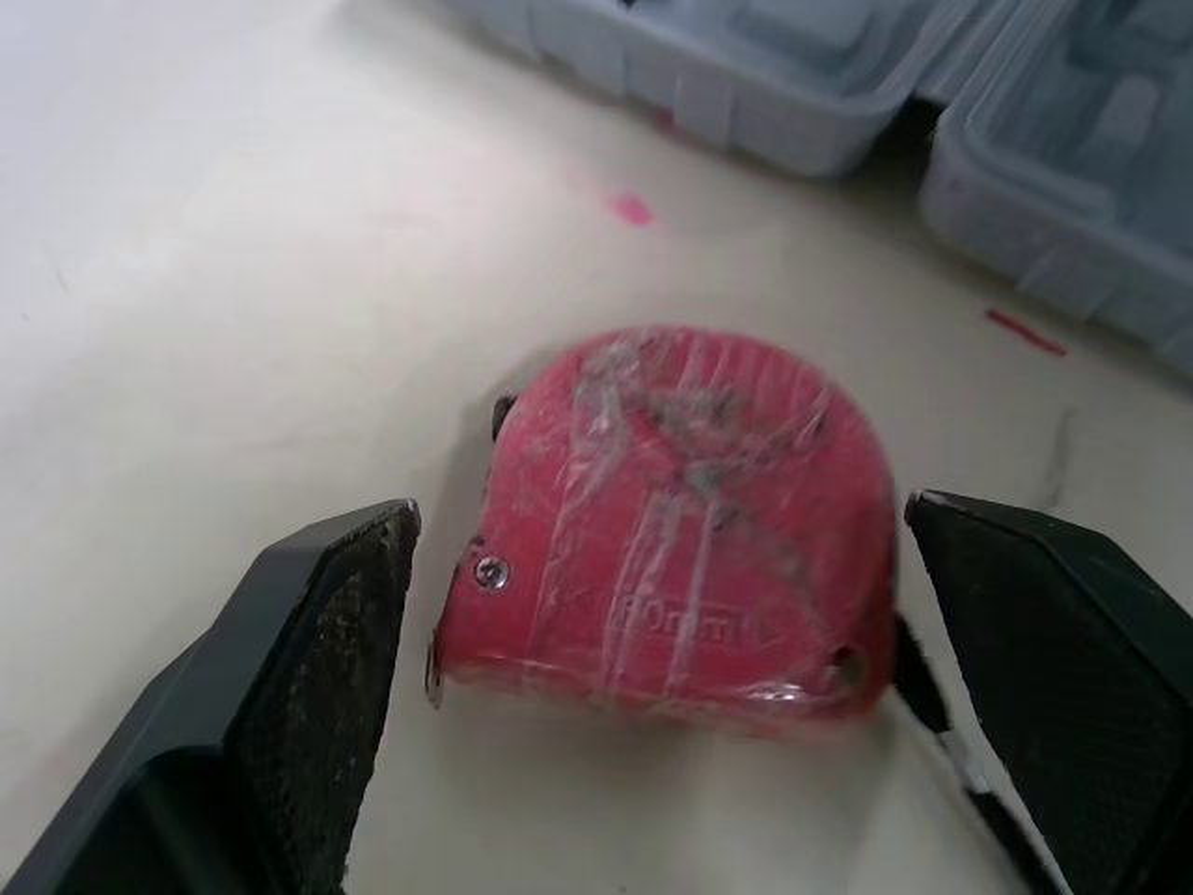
[request] Quick one: is the tape measure at (x=662, y=523) under 9 centimetres wide? True or false?
[reply] true
[request] In this picture, how far from the camera is the tape measure at (x=662, y=523)? I need it in centimeters.
[reply] approx. 9.2 centimetres
